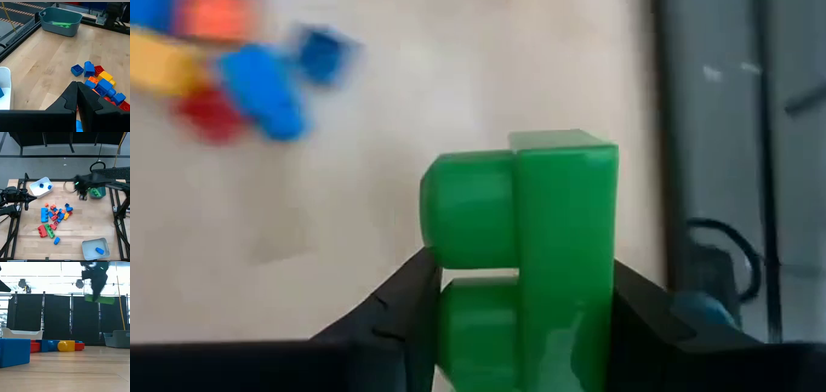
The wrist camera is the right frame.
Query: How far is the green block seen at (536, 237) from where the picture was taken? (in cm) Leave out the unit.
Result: 8
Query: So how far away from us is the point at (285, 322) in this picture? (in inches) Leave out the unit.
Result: 12
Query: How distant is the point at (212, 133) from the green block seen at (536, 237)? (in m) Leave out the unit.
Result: 0.27
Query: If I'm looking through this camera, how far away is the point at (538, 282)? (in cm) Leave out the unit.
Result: 8
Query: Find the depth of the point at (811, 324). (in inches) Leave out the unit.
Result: 16
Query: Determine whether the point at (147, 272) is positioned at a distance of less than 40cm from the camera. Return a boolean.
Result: True
